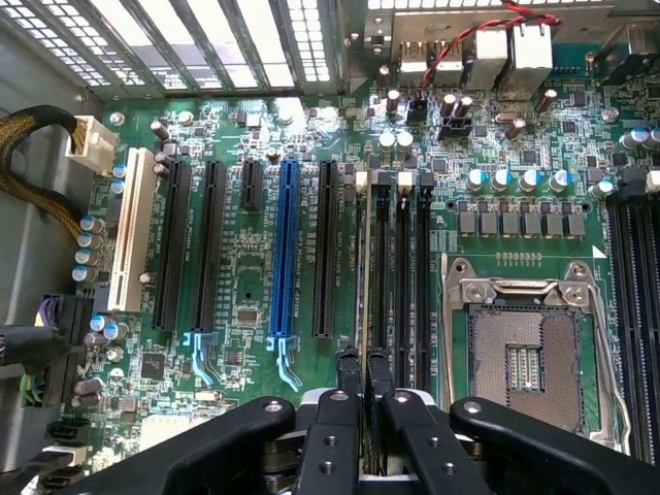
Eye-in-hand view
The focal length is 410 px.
[request] Could you estimate how far point (47, 35) is from the camera?
[reply] 184 millimetres
[request] Tell me the distance from the viewpoint to point (18, 263).
[reply] 190 millimetres
[request] What's the range from the camera to point (592, 26)?
[reply] 191 millimetres
[request] What depth does the camera see point (305, 127) at?
[reply] 221 millimetres
[request] Find the depth of point (314, 292).
[reply] 199 millimetres
[request] does point (36, 59) exceed 90 millimetres in distance from the camera
[reply] Yes
